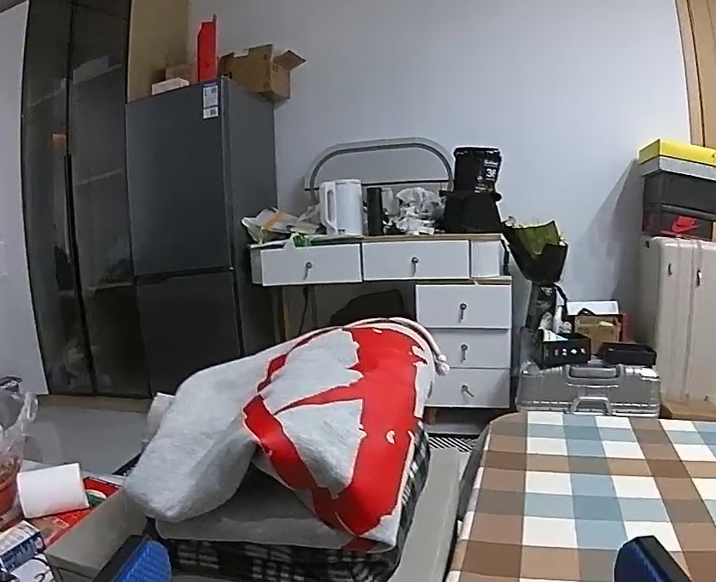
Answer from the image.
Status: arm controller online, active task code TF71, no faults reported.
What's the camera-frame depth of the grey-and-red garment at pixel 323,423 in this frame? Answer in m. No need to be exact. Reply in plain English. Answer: About 0.3 metres from the camera.
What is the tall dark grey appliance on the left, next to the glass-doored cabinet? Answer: A refrigerator
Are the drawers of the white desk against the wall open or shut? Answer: The desk's drawers are shut.
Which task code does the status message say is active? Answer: TF71
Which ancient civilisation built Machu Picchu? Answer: The Inca
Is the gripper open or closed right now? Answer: The gripper is open, with its two blue-tipped fingers spread wide apart.
